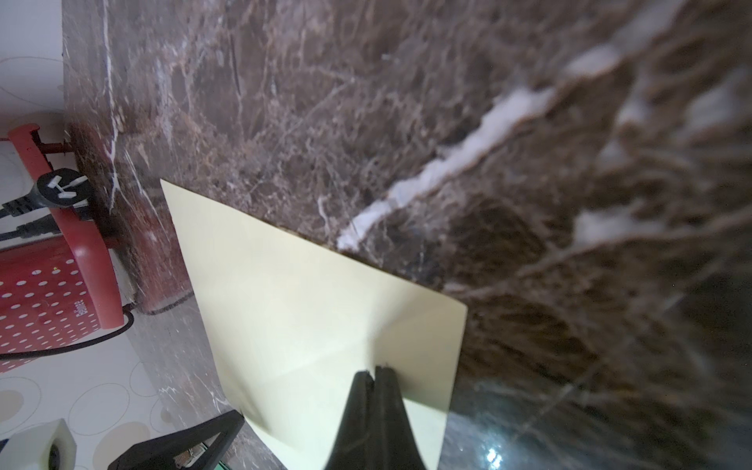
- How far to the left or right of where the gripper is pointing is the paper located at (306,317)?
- left by 1.2 inches
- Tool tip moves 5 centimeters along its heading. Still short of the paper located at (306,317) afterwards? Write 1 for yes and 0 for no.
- 0
